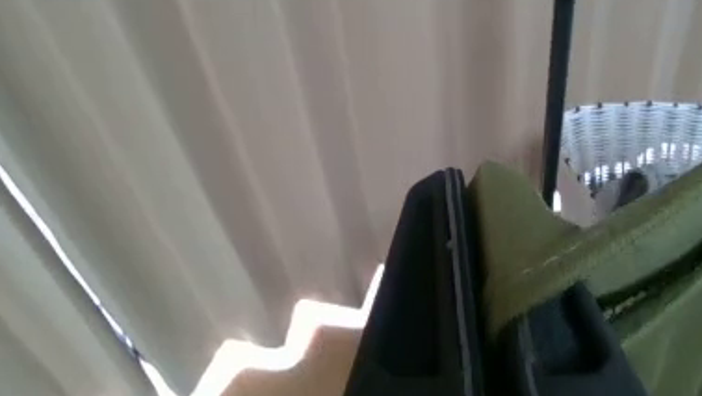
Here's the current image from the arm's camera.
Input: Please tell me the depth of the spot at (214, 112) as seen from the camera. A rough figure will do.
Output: about 34 inches
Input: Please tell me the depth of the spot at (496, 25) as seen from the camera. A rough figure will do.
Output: about 37 inches
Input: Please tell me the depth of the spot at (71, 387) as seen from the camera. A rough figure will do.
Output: about 43 inches
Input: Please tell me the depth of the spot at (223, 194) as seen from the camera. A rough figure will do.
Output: about 37 inches
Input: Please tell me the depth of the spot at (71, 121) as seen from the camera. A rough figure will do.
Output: about 32 inches
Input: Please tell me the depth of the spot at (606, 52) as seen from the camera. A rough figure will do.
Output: about 43 inches
